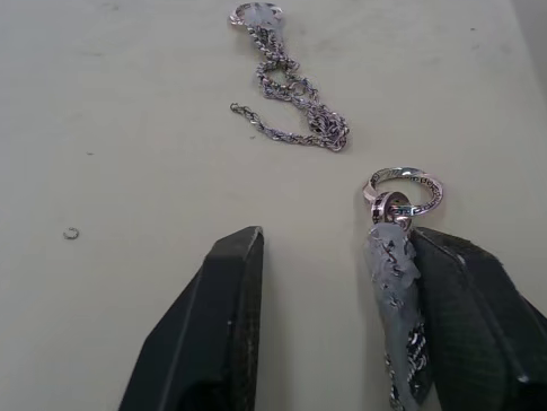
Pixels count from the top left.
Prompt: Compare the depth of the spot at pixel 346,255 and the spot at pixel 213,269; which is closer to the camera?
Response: spot at pixel 213,269

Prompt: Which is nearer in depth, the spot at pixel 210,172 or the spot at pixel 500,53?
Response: spot at pixel 210,172

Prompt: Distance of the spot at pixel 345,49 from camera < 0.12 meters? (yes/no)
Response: no

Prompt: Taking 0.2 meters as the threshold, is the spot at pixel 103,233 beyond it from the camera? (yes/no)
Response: no

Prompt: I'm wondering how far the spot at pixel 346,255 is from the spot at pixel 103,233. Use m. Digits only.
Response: 0.059

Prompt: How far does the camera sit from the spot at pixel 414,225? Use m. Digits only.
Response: 0.106

